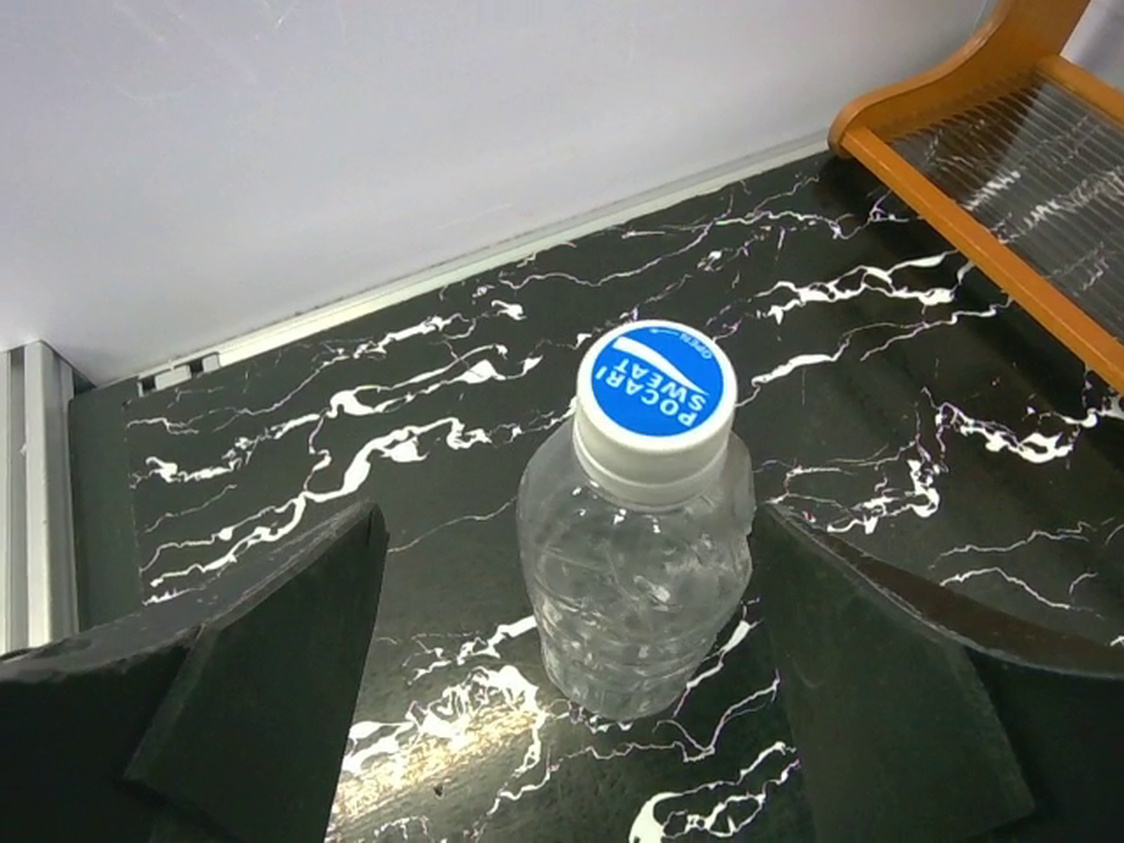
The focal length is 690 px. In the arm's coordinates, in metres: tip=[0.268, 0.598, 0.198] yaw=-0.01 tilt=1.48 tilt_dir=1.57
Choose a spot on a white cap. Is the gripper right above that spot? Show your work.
White cap: at (657, 385)
Where the gripper would land: (564, 544)
Error right in the picture ~ 0.019 m
Error up in the picture ~ 0.008 m
Picture right, in the arm's axes = (cos(yaw), sin(yaw)) = (cos(-0.01), sin(-0.01)) = (1.000, -0.010)
Picture up, in the arm's axes = (-sin(yaw), cos(yaw)) = (0.010, 1.000)
Move = error right * picture right + error up * picture up = 0.019 * (1.000, -0.010) + 0.008 * (0.010, 1.000) = (0.019, 0.008) m
Target = tip + move = (0.268, 0.598) + (0.019, 0.008) = (0.287, 0.606) m
Distance to move = sqrt(0.019**2 + 0.008**2) = 0.021 m
Lined up (within 0.02 m)? 0.021 >= 0.02, so no
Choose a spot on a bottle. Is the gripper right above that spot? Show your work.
Bottle: at (634, 518)
Where the gripper would land: (564, 544)
Error right in the picture ~ 0.016 m
Error up in the picture ~ -0.001 m
Picture right, in the arm's axes = (cos(yaw), sin(yaw)) = (cos(-0.01), sin(-0.01)) = (1.000, -0.010)
Picture up, in the arm's axes = (-sin(yaw), cos(yaw)) = (0.010, 1.000)
Move = error right * picture right + error up * picture up = 0.016 * (1.000, -0.010) + (-0.001) * (0.010, 1.000) = (0.016, -0.001) m
Target = tip + move = (0.268, 0.598) + (0.016, -0.001) = (0.284, 0.597) m
Distance to move = sqrt(0.016**2 + (-0.001)**2) = 0.016 m
Lined up (within 0.02 m)? 0.016 < 0.02, so yes
